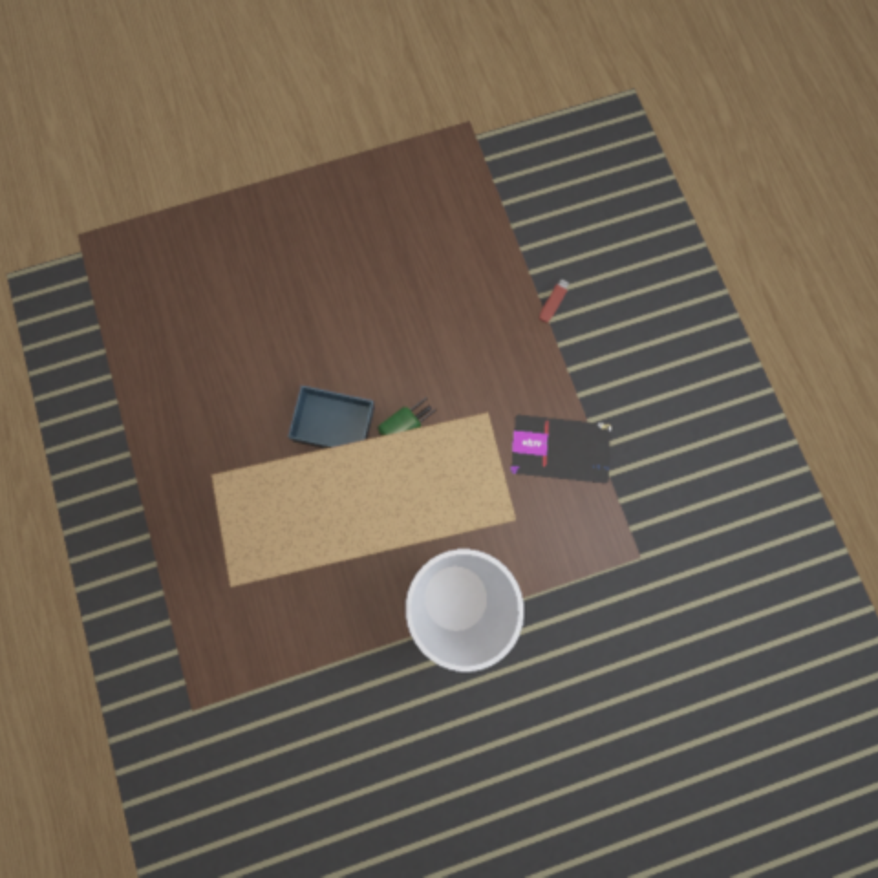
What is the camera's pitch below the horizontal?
79 degrees.

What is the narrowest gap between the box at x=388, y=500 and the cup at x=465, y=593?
0.5 in.

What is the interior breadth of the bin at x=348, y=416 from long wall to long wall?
1.7 in.

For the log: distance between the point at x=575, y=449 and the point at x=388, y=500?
8.5 in.

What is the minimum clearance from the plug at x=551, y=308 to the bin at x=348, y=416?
6.8 in.

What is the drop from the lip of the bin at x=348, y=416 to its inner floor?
0.9 in.

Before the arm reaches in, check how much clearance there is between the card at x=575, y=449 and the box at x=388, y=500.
1.3 in.

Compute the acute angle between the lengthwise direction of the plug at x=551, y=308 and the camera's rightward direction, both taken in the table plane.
61 degrees.

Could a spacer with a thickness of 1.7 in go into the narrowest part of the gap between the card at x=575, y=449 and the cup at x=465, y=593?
Yes.

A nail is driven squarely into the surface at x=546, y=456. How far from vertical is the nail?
0 degrees.

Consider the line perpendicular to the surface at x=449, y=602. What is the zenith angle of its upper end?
0 degrees.

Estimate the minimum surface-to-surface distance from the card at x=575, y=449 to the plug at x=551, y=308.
3.5 in.

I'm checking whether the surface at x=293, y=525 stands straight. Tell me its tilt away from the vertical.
90 degrees.

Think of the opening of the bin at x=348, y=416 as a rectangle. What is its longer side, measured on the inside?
2.4 in.

